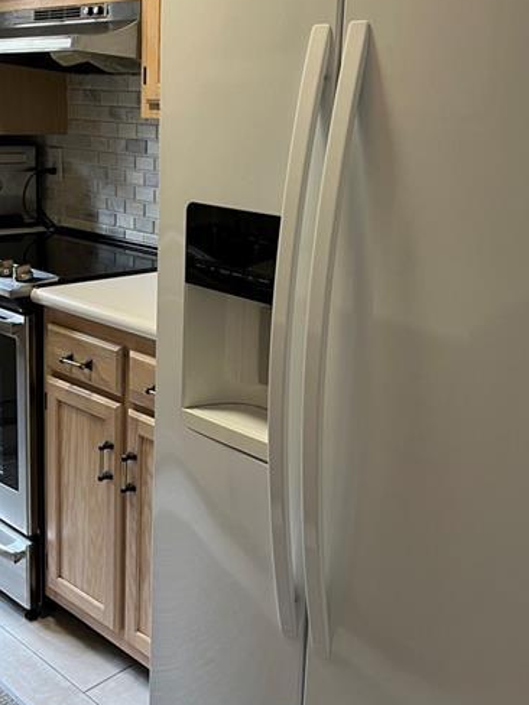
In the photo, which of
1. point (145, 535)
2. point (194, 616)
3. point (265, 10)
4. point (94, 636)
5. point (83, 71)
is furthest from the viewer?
point (83, 71)

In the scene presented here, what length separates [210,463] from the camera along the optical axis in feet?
4.71

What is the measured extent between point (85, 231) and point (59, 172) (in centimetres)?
27

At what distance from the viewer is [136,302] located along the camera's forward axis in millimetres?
2001

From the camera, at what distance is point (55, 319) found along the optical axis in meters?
2.08

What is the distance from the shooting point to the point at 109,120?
2785mm

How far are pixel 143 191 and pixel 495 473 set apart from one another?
191 cm

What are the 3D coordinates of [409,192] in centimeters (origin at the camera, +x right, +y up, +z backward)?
(19, 21, -107)

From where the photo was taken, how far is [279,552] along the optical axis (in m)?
1.30

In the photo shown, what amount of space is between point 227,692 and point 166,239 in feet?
2.64

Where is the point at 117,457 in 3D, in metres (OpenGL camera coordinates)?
(-0.34, -0.24, -1.98)

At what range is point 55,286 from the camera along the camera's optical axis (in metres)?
2.10

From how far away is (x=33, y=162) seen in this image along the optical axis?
3075 millimetres

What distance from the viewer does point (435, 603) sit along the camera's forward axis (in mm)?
1173

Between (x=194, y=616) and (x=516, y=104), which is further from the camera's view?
(x=194, y=616)

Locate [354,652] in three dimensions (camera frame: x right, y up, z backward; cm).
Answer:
(13, -44, -129)

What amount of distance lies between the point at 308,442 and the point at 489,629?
334mm

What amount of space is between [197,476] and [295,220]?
0.53m

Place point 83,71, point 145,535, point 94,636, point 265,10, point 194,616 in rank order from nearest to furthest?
point 265,10 < point 194,616 < point 145,535 < point 94,636 < point 83,71

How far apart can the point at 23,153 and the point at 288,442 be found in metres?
2.20

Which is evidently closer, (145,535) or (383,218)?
(383,218)

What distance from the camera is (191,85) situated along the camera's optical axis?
132 centimetres

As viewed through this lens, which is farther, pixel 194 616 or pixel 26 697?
pixel 26 697
